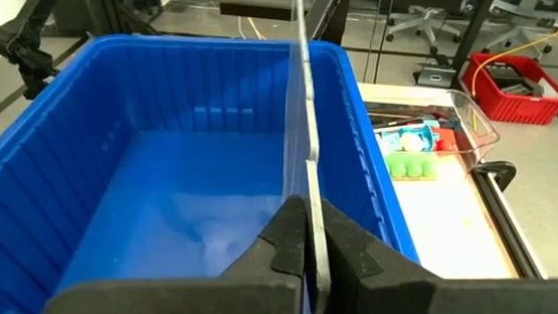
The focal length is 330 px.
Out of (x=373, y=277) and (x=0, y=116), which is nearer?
(x=373, y=277)

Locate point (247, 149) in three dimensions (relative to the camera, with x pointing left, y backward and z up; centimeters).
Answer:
(6.2, -64.4, 1.5)

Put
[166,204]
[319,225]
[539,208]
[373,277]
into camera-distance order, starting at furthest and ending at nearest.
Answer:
[539,208], [166,204], [319,225], [373,277]

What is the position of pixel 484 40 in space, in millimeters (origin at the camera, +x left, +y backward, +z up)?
(-1804, -2830, 1023)

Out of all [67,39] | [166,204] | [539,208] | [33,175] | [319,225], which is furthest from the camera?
[67,39]

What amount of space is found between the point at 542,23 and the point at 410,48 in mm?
1134

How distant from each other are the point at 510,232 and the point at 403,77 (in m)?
2.122

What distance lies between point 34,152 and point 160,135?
0.294m

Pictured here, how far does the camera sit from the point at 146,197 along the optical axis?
0.546 meters

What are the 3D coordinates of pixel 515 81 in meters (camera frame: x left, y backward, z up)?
(-1.590, -2.166, 0.511)

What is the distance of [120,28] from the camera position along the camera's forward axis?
25.10 inches

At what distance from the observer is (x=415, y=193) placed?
0.604 meters

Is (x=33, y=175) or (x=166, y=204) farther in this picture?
(x=166, y=204)

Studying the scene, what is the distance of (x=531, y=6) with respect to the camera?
2523mm

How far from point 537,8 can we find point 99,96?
10.606 ft

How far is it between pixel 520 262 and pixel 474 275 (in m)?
0.078

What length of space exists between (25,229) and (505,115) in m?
2.436

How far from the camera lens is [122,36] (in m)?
0.588

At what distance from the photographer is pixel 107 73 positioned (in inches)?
22.43

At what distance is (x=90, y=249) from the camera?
47.1 cm

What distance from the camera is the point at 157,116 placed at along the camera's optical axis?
2.209 ft

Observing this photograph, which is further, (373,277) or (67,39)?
(67,39)

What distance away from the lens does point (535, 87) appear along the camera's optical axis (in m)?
2.095
